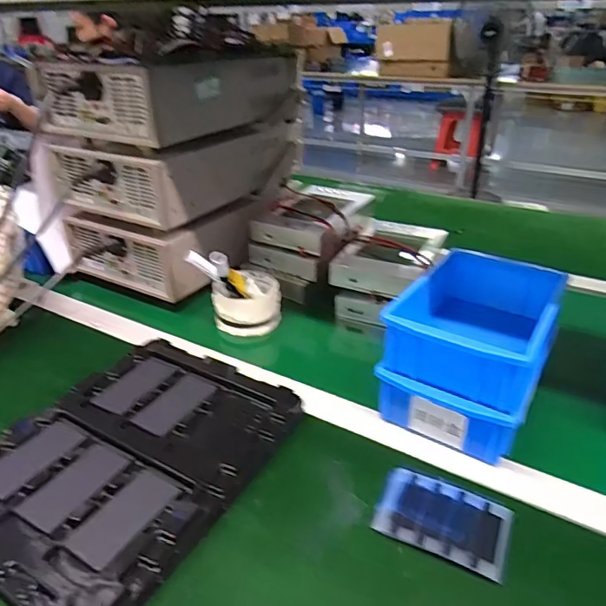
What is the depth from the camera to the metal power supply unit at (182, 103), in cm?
73.8
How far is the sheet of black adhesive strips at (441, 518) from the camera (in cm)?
41.2
